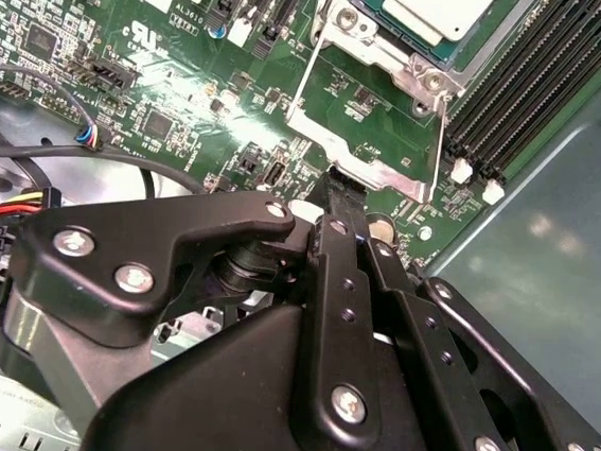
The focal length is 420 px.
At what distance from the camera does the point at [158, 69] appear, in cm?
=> 18.7cm
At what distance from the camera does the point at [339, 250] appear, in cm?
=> 11.0cm
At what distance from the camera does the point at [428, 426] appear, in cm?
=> 7.4cm
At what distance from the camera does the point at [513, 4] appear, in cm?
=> 16.9cm
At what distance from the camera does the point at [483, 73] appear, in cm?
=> 18.4cm
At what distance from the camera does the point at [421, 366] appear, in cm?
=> 8.2cm
